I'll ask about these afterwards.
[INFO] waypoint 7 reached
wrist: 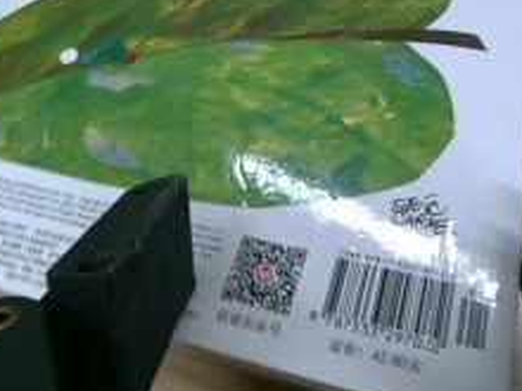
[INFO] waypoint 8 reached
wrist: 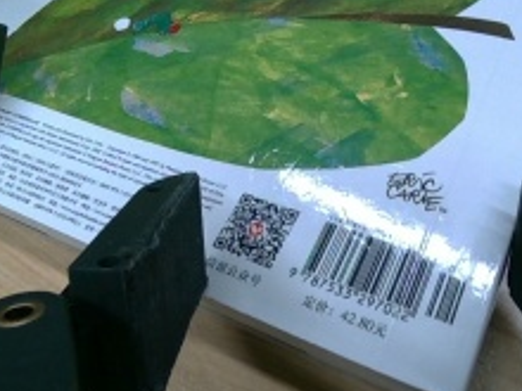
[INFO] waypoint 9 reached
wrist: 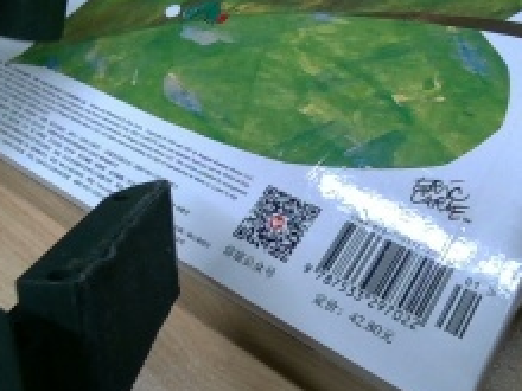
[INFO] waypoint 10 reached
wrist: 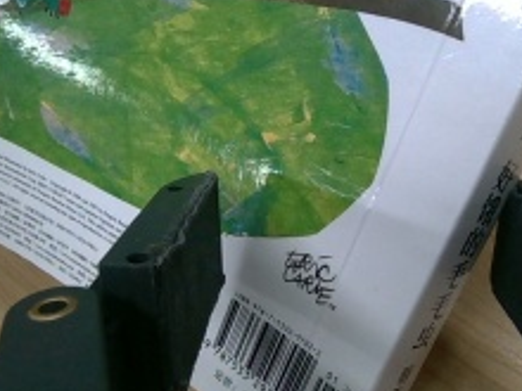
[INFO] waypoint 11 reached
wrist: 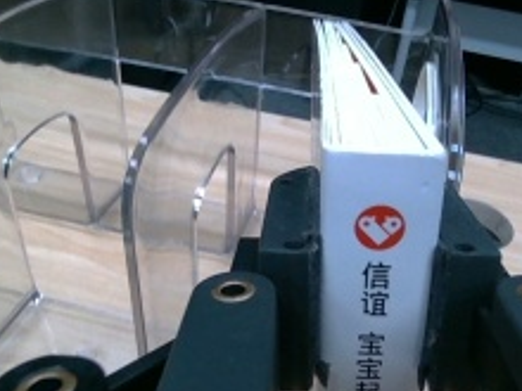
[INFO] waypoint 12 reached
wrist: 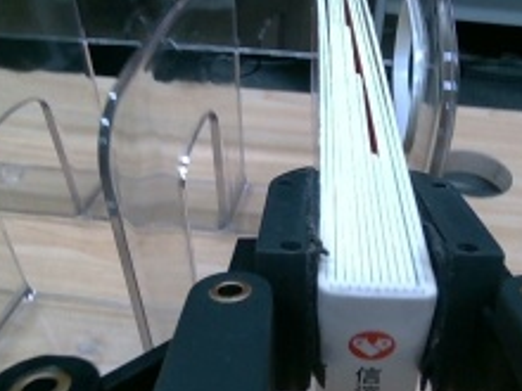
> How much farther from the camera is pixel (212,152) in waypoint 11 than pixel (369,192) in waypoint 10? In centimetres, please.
12.4 centimeters
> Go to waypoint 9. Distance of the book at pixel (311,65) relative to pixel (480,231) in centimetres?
6.0 centimeters
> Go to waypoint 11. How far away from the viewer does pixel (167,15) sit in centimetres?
25.5 centimeters
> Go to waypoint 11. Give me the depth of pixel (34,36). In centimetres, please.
21.7 centimeters
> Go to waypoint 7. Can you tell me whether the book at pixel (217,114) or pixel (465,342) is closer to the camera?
Pixel (465,342)
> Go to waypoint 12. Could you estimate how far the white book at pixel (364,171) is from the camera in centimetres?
9.2 centimeters
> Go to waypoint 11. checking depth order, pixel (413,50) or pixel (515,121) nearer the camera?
Pixel (413,50)
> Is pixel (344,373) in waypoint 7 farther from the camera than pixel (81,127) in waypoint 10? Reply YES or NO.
NO
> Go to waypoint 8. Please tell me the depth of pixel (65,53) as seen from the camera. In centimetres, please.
15.4 centimeters
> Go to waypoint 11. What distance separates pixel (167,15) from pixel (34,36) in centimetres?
6.4 centimeters
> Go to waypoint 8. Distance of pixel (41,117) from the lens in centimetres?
13.7 centimeters
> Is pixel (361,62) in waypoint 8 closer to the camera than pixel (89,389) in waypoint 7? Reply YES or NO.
NO
